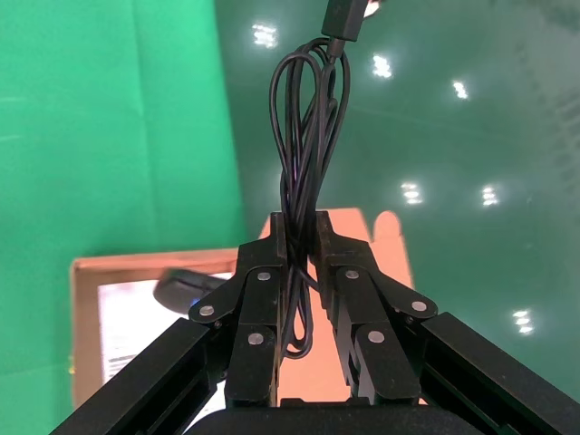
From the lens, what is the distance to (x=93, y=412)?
0.07 m

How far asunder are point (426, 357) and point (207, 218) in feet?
1.33

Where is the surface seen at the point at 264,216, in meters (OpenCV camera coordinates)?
(-0.035, -0.002, 0.526)

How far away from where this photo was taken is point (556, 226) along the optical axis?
827mm

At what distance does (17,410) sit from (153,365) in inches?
13.84

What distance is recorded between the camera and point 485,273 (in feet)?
2.19

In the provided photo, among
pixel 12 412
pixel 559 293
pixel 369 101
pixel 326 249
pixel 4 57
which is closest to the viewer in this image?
pixel 326 249

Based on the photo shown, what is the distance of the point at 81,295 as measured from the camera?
0.37 meters

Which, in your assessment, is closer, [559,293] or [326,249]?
[326,249]

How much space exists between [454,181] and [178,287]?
510mm

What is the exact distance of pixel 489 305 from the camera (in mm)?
656

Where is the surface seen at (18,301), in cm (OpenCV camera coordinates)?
(-25.0, 7.7, 35.0)

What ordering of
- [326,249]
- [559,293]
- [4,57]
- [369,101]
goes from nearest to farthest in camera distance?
[326,249] → [4,57] → [369,101] → [559,293]

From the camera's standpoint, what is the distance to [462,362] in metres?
0.09

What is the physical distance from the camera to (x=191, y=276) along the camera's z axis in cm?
41.0

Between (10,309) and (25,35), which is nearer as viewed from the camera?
(10,309)

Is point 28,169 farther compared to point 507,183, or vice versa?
point 507,183

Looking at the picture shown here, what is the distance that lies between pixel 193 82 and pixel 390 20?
0.40 m

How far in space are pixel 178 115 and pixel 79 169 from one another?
142mm

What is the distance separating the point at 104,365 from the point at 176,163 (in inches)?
9.32

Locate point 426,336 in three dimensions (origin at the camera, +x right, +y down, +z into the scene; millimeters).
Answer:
(33, 29, 96)

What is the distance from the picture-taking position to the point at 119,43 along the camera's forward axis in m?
0.48

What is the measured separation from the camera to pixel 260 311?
3.84 inches
